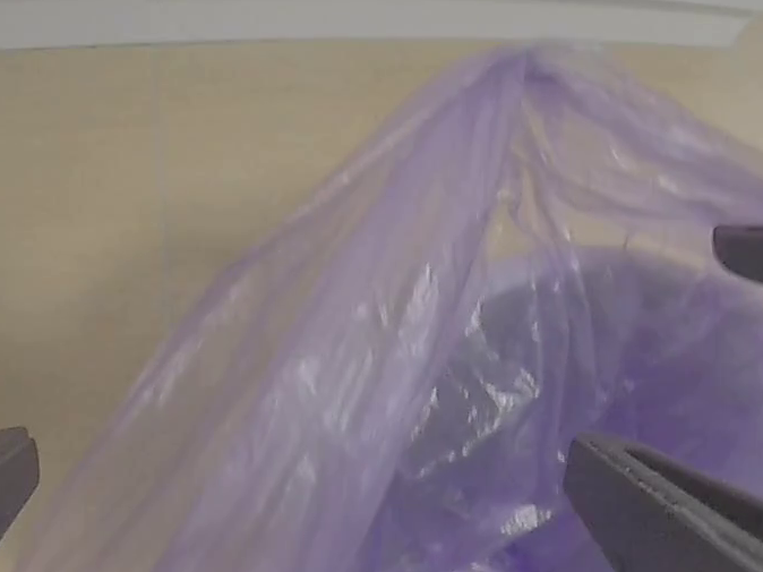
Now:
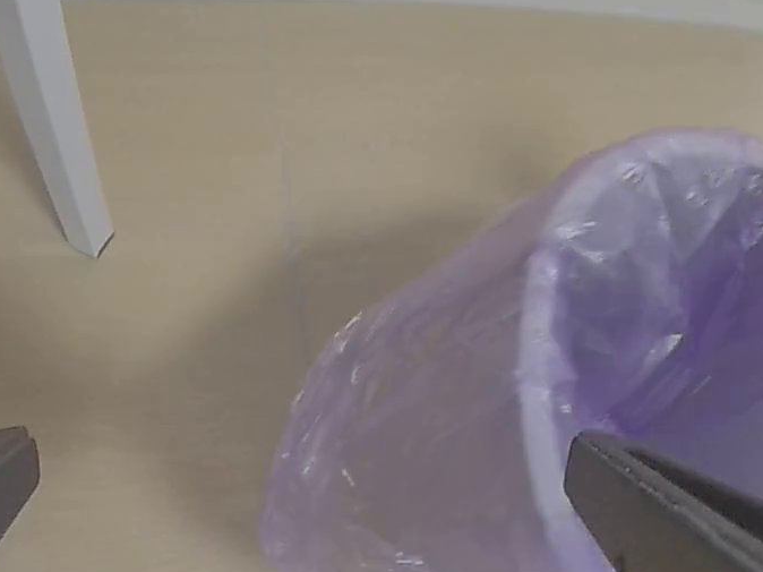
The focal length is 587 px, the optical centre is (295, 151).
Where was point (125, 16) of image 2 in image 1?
[11, 70]
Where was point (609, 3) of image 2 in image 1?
[539, 30]
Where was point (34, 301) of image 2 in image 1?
out of view
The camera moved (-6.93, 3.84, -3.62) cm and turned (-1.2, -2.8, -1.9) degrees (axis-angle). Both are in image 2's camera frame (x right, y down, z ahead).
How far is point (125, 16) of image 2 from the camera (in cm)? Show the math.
In image 1: (11, 70)
Lens distortion: too large to triangulate
Depth by eye: about 56.5 cm
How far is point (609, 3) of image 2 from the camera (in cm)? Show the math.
In image 1: (539, 30)
Lens distortion: too large to triangulate
Depth by eye: about 66.2 cm
